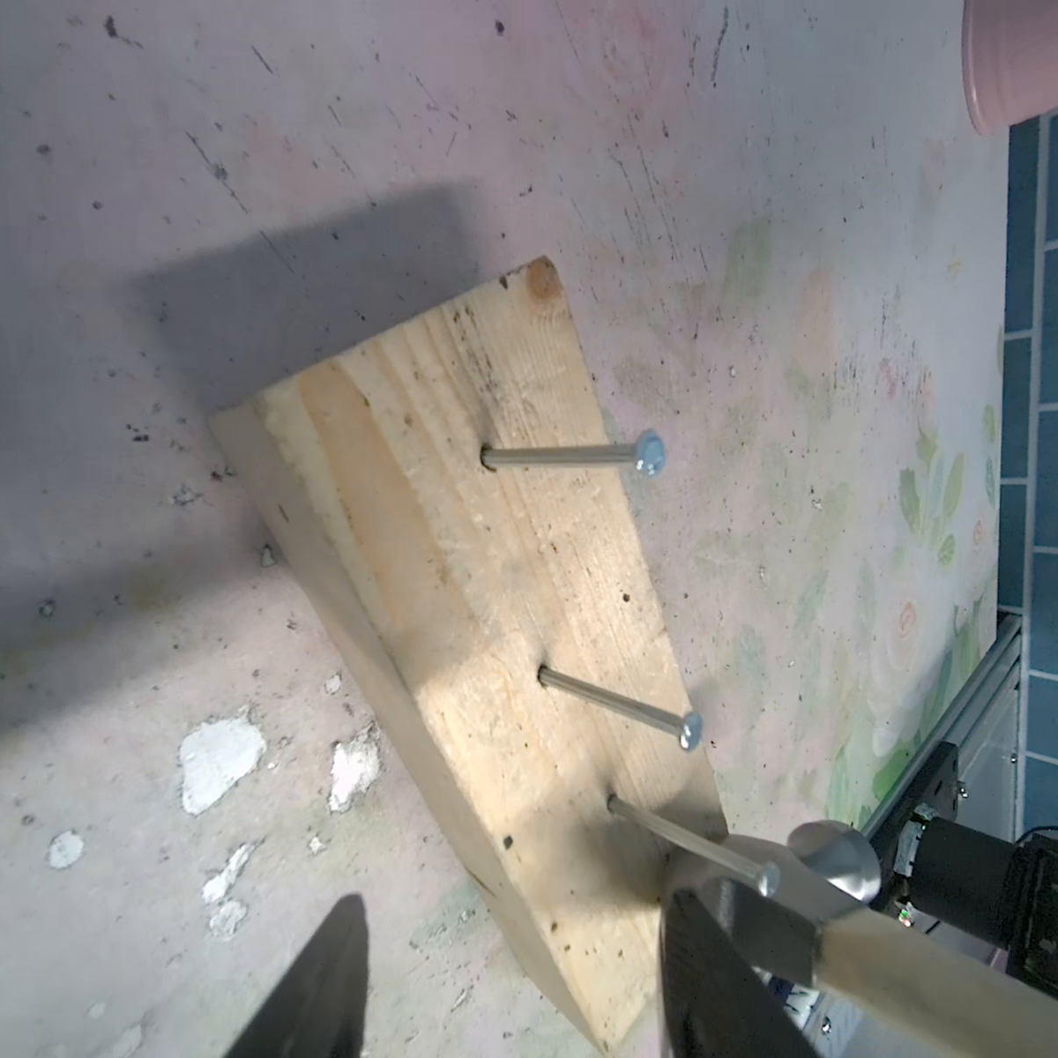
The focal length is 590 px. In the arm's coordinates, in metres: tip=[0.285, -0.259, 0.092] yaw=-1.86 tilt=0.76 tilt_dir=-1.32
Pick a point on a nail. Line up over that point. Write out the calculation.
Nail: pixel (679, 725)
Where the gripper would land: (323, 743)
Gap right in the image ≈ 0.040 m
Gap up in the image ≈ 0.018 m
Image right, in the arm's axes = (cos(yaw), sin(yaw)) = (cos(-1.86), sin(-1.86)) = (-0.285, -0.958)
Image up, in the arm's axes = (-sin(yaw), cos(yaw)) = (0.958, -0.285)
Move = gap right × image right + gap up × image up = 0.040 × (-0.285, -0.958) + 0.018 × (0.958, -0.285) = (0.006, -0.043) m
Target = tip + move = (0.285, -0.259) + (0.006, -0.043) = (0.291, -0.302) m
Distance to move = √(0.006² + (-0.043)²) = 0.043 m
Already lined up (within 0.02 m)? 0.043 ≥ 0.02, so no
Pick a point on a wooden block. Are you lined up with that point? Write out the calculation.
Wooden block: pixel (473, 575)
Where the gripper would land: (323, 743)
Gap right in the image ≈ 0.021 m
Gap up in the image ≈ 0.044 m
Image right, in the arm's axes = (cos(yaw), sin(yaw)) = (cos(-1.86), sin(-1.86)) = (-0.285, -0.958)
Image up, in the arm's axes = (-sin(yaw), cos(yaw)) = (0.958, -0.285)
Move = gap right × image right + gap up × image up = 0.021 × (-0.285, -0.958) + 0.044 × (0.958, -0.285) = (0.036, -0.033) m
Target = tip + move = (0.285, -0.259) + (0.036, -0.033) = (0.321, -0.292) m
Distance to move = √(0.036² + (-0.033)²) = 0.049 m
Lined up (within 0.02 m)? 0.049 ≥ 0.02, so no
